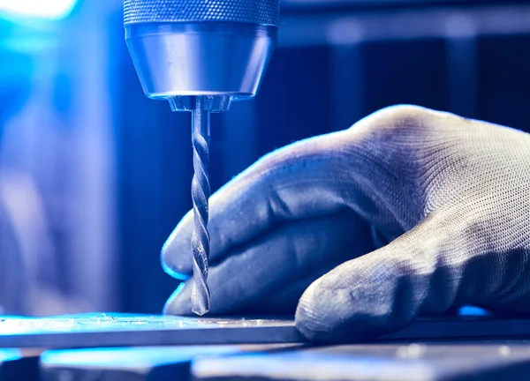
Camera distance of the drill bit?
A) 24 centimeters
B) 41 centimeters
B) 41 centimeters
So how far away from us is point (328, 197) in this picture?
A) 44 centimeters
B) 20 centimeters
A) 44 centimeters
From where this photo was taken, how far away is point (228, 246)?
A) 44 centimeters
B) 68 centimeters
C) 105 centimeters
A) 44 centimeters
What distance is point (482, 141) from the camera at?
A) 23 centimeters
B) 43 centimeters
B) 43 centimeters
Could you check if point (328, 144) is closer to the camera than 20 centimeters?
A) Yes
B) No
B) No
